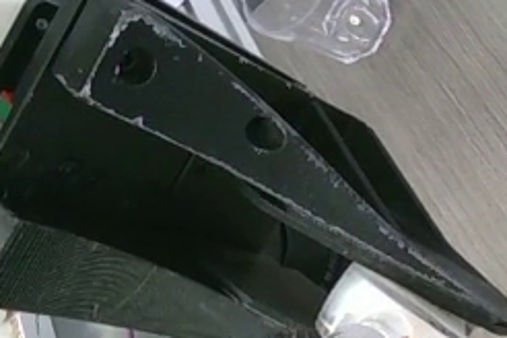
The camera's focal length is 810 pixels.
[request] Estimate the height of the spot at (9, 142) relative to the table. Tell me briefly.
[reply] It's 15.8 in up.
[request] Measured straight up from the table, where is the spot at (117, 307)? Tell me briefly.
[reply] Its height is 14.6 in.
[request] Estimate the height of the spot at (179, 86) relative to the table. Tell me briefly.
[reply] It's 15.0 in up.
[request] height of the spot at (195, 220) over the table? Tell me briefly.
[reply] It's 13.6 in up.
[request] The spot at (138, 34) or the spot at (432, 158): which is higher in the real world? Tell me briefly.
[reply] It's the spot at (138, 34).
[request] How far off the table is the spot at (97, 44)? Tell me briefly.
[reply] Its height is 15.7 in.
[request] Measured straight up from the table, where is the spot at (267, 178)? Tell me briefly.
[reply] Its height is 14.1 in.
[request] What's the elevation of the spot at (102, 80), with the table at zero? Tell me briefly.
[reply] Its height is 15.6 in.
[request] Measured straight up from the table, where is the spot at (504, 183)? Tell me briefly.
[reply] It's 0.0 in up.
